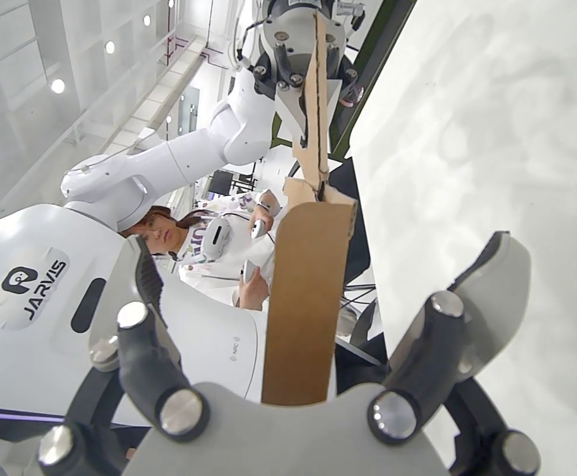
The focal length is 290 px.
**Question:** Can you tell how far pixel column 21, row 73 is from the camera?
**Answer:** 3.592 m

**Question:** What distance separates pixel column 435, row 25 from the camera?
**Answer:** 0.384 m

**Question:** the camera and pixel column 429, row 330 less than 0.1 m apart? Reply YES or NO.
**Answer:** YES

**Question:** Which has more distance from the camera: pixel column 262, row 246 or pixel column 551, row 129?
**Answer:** pixel column 262, row 246

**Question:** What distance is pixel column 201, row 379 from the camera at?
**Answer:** 0.429 m

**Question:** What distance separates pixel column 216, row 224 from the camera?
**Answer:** 1.043 m

